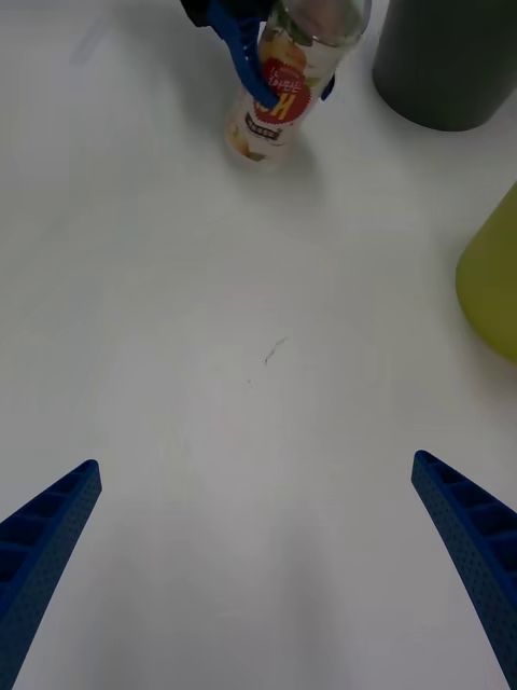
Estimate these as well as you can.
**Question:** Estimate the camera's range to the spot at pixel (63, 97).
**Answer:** 41.7 centimetres

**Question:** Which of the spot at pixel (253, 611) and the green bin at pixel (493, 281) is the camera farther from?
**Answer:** The green bin at pixel (493, 281)

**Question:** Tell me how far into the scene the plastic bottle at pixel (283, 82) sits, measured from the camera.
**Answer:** 33.5 centimetres

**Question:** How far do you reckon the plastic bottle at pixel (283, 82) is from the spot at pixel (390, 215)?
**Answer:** 16.8 centimetres

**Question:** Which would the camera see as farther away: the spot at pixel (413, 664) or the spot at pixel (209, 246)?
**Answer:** The spot at pixel (209, 246)

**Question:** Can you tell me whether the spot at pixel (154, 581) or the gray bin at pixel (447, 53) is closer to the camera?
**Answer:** The spot at pixel (154, 581)

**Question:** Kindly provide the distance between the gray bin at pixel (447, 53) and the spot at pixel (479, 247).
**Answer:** 21.2 centimetres

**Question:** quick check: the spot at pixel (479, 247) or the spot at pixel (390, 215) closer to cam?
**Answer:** The spot at pixel (479, 247)

